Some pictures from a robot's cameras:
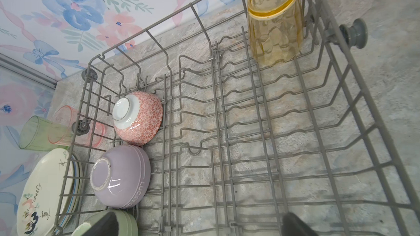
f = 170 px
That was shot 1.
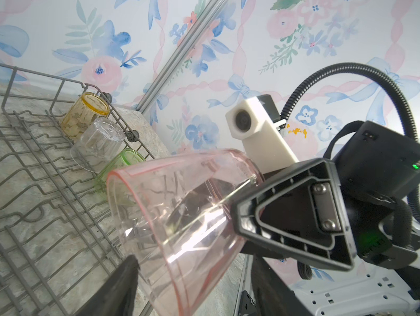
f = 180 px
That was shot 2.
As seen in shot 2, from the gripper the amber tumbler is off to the left.
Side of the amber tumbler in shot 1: right.
